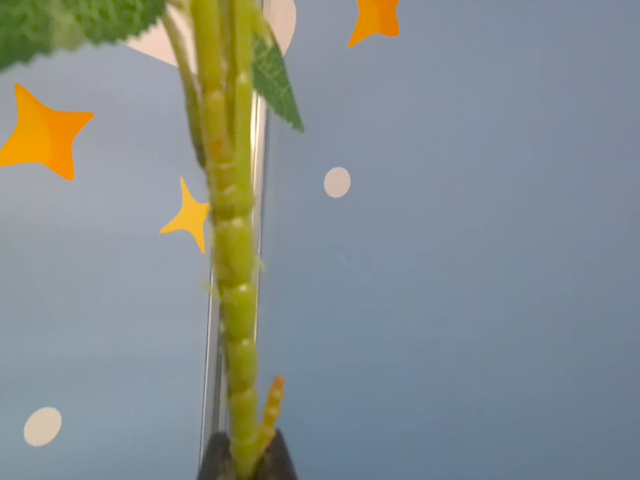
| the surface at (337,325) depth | 406 mm |
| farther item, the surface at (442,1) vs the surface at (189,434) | The surface at (189,434) |
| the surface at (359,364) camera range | 393 mm |
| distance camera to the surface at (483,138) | 347 mm |
